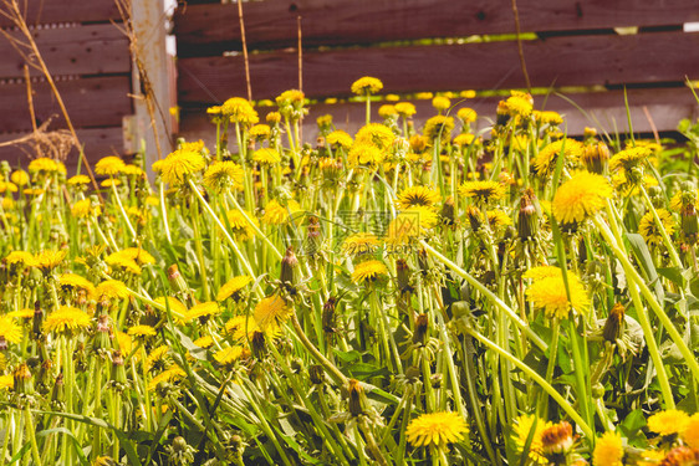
Q1. what length is the yellow dandelion flower @ x=437, y=429
In cm, please.
A1. 4 cm.

Q2. How far does the dandelion bud @ x=527, y=216 extend at its longest, in cm?
A2. 3 cm.

Q3. The yellow dandelion flower @ x=437, y=429 is how far from the dandelion bud @ x=527, y=216, in cm?
A3. 15 cm.

Q4. The dandelion bud @ x=527, y=216 is how far from the camera, in cm?
A4. 65 cm.

